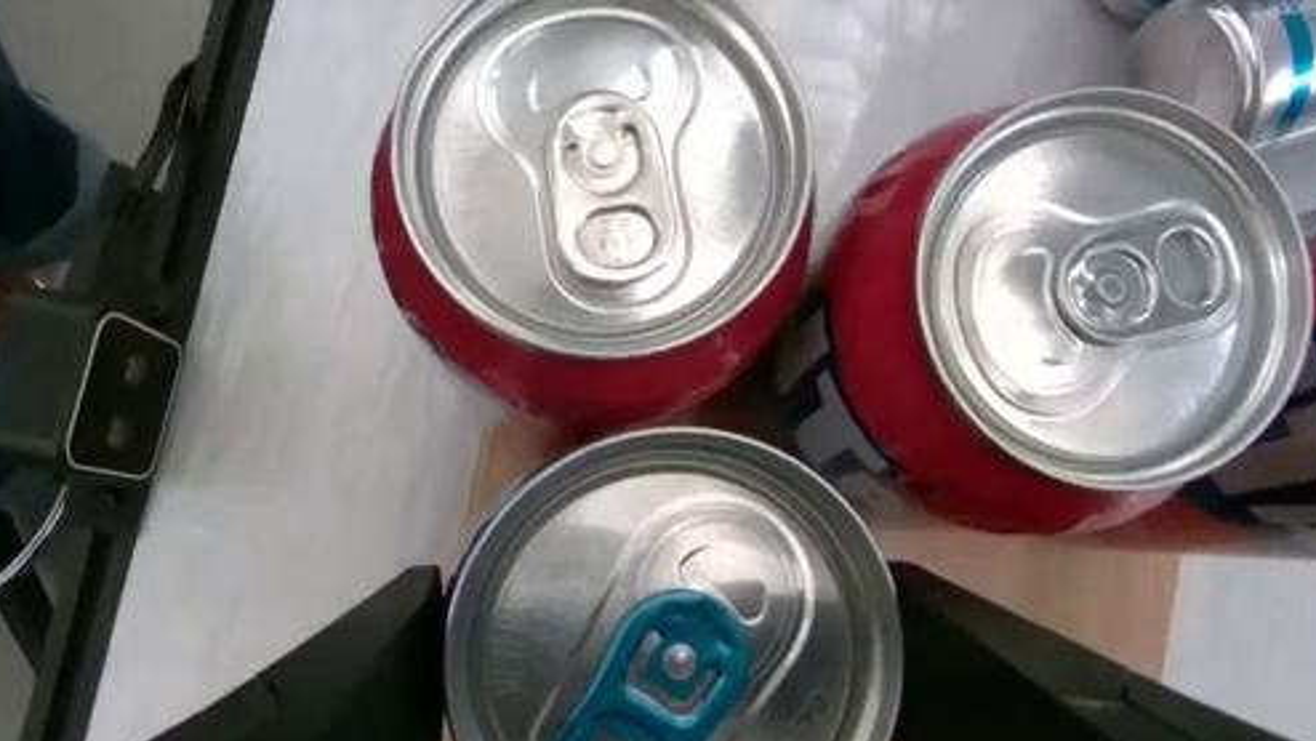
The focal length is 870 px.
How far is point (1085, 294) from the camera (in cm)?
11.4
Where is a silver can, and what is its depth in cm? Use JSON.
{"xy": [1288, 67], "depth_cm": 24.7}
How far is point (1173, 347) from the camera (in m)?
0.12
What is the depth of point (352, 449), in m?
0.27
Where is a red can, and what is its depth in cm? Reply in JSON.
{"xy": [1040, 358], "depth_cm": 11.4}
